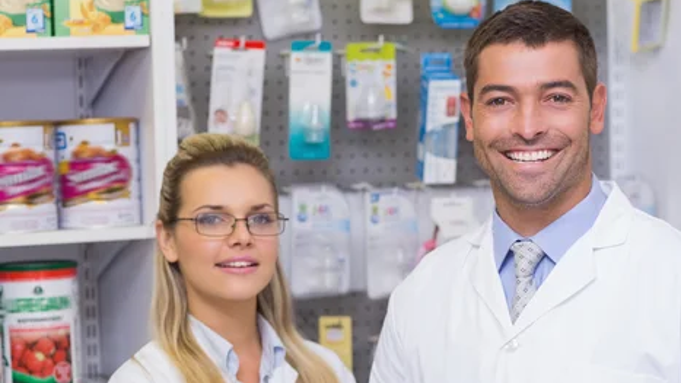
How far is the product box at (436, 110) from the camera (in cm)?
348.0
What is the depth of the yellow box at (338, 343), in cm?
342.8
